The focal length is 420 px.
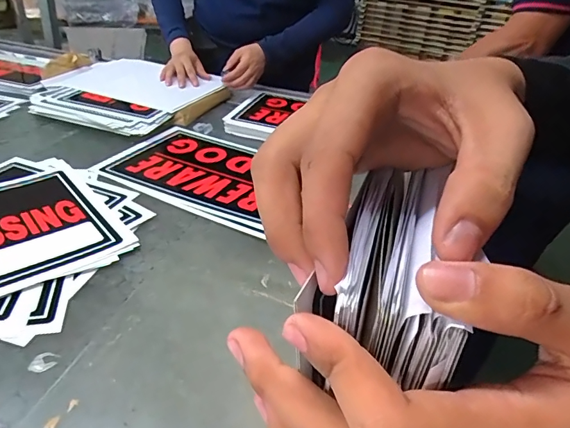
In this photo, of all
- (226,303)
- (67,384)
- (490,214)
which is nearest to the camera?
(490,214)

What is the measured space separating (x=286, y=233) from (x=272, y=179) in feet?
0.072

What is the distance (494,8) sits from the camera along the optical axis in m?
1.805

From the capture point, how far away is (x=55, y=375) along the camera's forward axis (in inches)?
14.87

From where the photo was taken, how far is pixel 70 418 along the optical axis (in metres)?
0.347

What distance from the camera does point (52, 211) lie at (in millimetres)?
589

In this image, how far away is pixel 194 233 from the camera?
23.22 inches

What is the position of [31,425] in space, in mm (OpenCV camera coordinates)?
(-208, 173, 336)

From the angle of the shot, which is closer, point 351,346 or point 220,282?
point 351,346

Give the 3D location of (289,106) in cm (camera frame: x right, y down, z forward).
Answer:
(0.9, -26.1, 103.1)

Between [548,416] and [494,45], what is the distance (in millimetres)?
699

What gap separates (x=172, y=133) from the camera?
871mm

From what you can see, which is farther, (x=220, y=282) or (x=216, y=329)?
(x=220, y=282)

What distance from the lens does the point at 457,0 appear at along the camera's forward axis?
1.845 metres

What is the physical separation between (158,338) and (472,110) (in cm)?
36.6

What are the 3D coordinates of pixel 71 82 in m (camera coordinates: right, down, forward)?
(-0.525, -0.323, 1.008)

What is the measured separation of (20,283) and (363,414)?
465 mm

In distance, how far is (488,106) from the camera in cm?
17.2

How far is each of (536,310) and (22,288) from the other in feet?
1.615

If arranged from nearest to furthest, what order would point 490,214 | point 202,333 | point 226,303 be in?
1. point 490,214
2. point 202,333
3. point 226,303

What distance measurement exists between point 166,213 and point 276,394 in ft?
1.640

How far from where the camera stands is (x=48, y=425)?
13.31 inches

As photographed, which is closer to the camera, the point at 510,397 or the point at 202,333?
the point at 510,397
